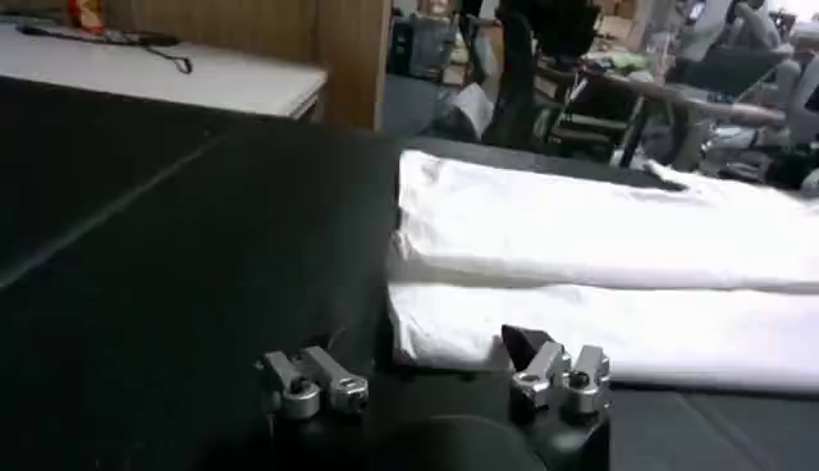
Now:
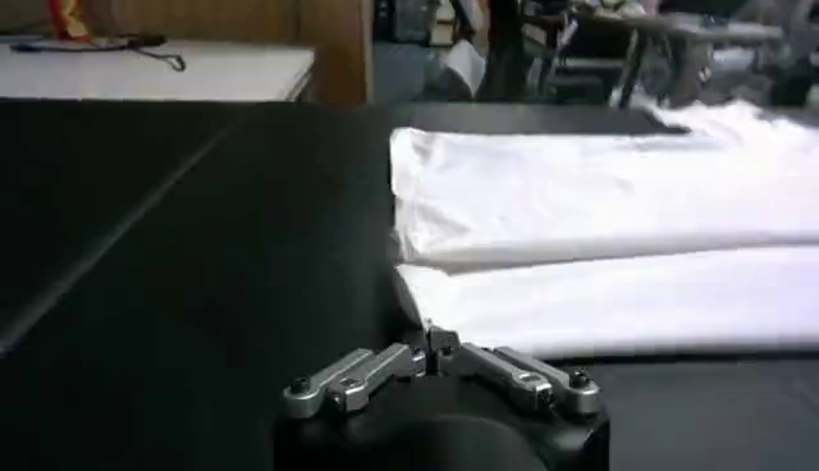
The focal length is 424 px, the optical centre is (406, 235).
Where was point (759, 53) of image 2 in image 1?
[759, 133]
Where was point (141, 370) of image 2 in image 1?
[56, 412]
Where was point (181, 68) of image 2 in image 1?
[187, 70]
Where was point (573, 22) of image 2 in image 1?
[583, 80]
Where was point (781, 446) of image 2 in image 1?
out of view
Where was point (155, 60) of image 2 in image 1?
[163, 60]
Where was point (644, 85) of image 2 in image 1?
[645, 147]
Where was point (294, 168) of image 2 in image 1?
[287, 187]
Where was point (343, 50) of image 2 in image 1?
[356, 76]
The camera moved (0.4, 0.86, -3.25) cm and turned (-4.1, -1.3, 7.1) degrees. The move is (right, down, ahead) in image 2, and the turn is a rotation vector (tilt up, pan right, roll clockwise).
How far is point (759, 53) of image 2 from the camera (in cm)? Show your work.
Match in image 1: (759, 133)
Lens distortion: small
Corrected for the turn = (759, 133) rotated by (4.1, 1.3, -7.1) degrees = (766, 52)
Disparity in x = 766 - 759 = 7 px, too small to triangulate
Estimated depth ≈ 179.7 cm
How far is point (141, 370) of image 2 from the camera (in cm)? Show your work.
Match in image 1: (56, 412)
Lens distortion: small
Corrected for the turn = (56, 412) rotated by (4.1, 1.3, -7.1) degrees = (103, 414)
Disparity in y = 414 - 370 = 44 px
Pixels from centre = 414 - 235 = 179 px
Depth = (focal length * move down - pixels from centre * move ahead) / disparity = (424 * 0.86 - 179 * (-3.25)) / 44 = (364.64 - (-581.75)) / 44 = 946.39 / 44 = 21.5 cm
